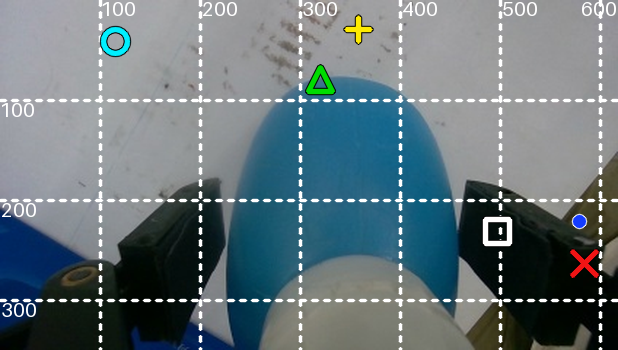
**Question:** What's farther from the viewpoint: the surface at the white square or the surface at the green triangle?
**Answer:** the surface at the green triangle

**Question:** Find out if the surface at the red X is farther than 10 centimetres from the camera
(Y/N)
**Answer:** N

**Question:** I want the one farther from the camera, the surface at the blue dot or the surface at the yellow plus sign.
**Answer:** the surface at the blue dot

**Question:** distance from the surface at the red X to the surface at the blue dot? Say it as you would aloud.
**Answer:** thirty-nine centimetres

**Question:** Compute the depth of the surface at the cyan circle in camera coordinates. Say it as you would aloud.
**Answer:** twenty-one centimetres

